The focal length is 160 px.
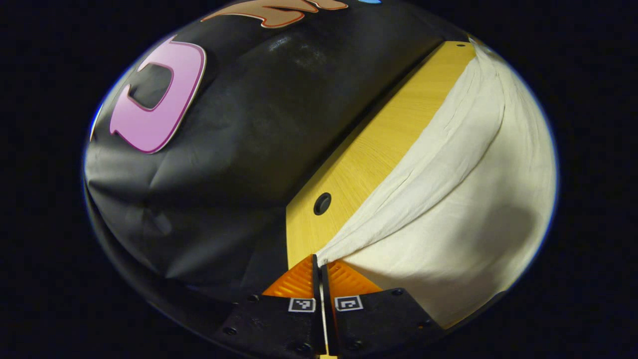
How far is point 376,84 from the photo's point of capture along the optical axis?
286mm

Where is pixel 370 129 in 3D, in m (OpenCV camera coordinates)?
(0.110, -0.128, 0.309)

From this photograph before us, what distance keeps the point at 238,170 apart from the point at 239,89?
0.177 meters

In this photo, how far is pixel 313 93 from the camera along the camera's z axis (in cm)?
25.9

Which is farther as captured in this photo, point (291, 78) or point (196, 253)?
point (196, 253)

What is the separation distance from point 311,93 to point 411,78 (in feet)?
0.933

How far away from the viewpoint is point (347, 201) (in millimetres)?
255

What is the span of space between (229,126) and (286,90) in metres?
0.125

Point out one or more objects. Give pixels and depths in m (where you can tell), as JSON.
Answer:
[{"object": "black cloth wall", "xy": [259, 135], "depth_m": 0.266}, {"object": "cream trousers", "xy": [463, 199]}, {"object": "yellow wooden table", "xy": [371, 155], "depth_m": 0.268}]

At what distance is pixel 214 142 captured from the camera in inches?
9.24

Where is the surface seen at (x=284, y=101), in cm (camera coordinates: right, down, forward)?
(-6.2, -16.5, 24.9)

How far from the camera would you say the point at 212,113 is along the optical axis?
20.5 cm

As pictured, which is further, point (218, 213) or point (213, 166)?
point (218, 213)

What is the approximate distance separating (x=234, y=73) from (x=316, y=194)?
0.325 meters

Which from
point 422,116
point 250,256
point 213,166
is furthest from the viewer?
point 250,256

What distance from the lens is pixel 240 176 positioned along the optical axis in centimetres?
30.1

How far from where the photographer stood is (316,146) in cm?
33.3

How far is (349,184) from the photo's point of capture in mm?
275
